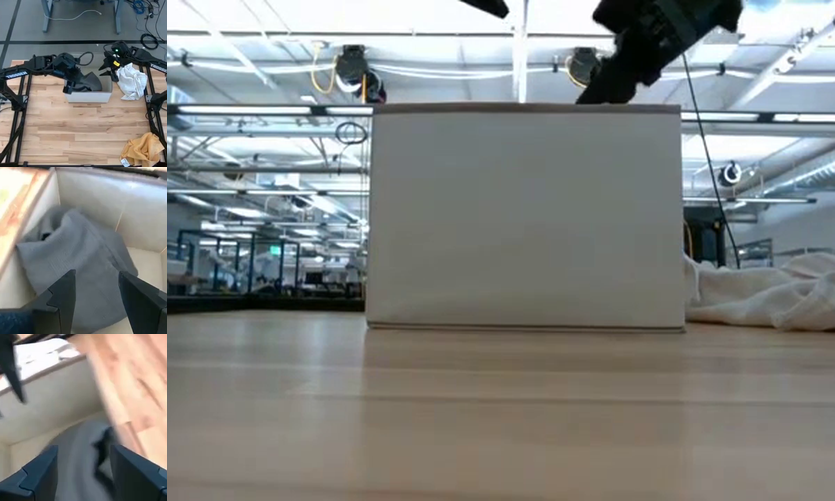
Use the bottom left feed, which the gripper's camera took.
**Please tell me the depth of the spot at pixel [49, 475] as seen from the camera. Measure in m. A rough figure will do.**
Around 0.08 metres.

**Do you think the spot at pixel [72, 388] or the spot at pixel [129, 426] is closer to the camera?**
The spot at pixel [72, 388].

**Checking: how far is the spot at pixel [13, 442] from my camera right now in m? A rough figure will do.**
Around 0.47 metres.

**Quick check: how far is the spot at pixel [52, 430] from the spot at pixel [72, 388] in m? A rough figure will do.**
Around 0.15 metres.

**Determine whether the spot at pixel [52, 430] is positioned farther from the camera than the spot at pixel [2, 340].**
Yep.

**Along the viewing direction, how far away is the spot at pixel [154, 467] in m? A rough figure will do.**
Around 0.08 metres.

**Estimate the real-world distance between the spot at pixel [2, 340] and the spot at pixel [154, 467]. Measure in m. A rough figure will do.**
Around 0.18 metres.

